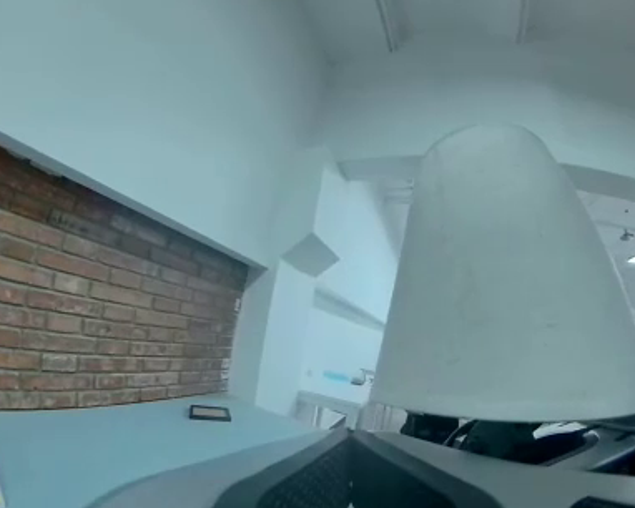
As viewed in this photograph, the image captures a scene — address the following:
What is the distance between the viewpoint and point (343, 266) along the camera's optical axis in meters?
2.264

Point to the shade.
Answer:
(514, 284)

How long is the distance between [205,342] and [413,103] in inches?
70.48

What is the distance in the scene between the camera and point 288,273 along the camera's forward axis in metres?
1.350

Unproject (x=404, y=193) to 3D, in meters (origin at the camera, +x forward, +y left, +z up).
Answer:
(3.161, -1.108, 0.815)

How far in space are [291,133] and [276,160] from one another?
0.245 m

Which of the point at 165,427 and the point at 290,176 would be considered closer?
the point at 165,427

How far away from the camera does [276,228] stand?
1.336m

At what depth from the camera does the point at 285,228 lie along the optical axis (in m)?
1.317

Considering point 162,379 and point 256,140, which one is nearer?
point 162,379

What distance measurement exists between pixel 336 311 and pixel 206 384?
5.469 ft

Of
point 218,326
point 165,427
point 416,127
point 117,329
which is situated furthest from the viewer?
point 416,127

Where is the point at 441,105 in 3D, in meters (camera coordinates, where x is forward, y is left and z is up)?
(1.381, -0.725, 0.953)

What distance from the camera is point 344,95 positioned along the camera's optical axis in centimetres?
169.6

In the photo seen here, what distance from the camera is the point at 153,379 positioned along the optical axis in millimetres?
818

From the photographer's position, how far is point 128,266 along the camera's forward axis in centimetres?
79.4

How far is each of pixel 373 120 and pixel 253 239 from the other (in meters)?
1.048

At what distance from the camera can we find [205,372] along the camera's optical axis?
1045mm
